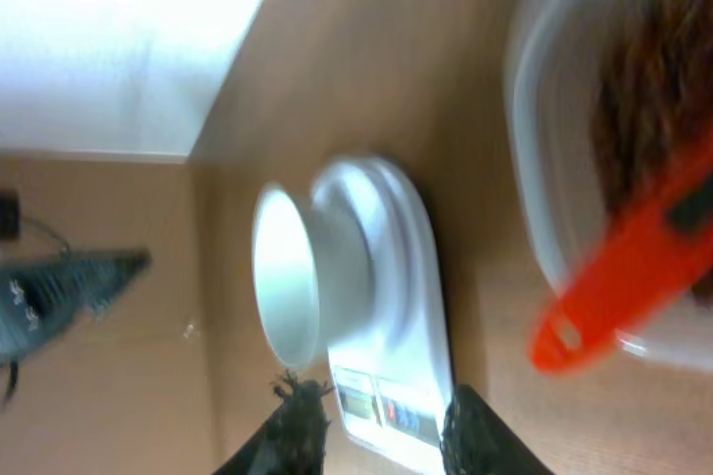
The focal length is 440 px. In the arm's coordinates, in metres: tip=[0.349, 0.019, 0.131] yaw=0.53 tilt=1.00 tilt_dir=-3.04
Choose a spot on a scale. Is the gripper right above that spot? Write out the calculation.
Scale: at (388, 360)
Going straight down, the gripper lands at: (553, 354)
Gap right in the picture ≈ -0.173 m
Gap up in the picture ≈ -0.064 m
Picture right, in the arm's axes = (cos(yaw), sin(yaw)) = (cos(0.53), sin(0.53)) = (0.863, 0.506)
Picture up, in the arm's axes = (-sin(yaw), cos(yaw)) = (-0.506, 0.863)
Move = gap right × picture right + gap up × picture up = -0.173 × (0.863, 0.506) + (-0.064) × (-0.506, 0.863) = (-0.117, -0.143) m
New position = tip + move = (0.349, 0.019) + (-0.117, -0.143) = (0.232, -0.124) m
Length of the move = √((-0.117)² + (-0.143)²) = 0.185 m
Lined up (within 0.02 m)? 0.185 ≥ 0.02, so no
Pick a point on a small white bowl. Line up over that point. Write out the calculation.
Small white bowl: at (310, 257)
Going straight down, the gripper lands at: (553, 354)
Gap right in the picture ≈ -0.159 m
Gap up in the picture ≈ 0.014 m
Picture right, in the arm's axes = (cos(yaw), sin(yaw)) = (cos(0.53), sin(0.53)) = (0.863, 0.506)
Picture up, in the arm's axes = (-sin(yaw), cos(yaw)) = (-0.506, 0.863)
Move = gap right × picture right + gap up × picture up = -0.159 × (0.863, 0.506) + 0.014 × (-0.506, 0.863) = (-0.144, -0.068) m
New position = tip + move = (0.349, 0.019) + (-0.144, -0.068) = (0.205, -0.049) m
Length of the move = √((-0.144)² + (-0.068)²) = 0.159 m
Lined up before moving (within 0.02 m)? 0.159 ≥ 0.02, so no
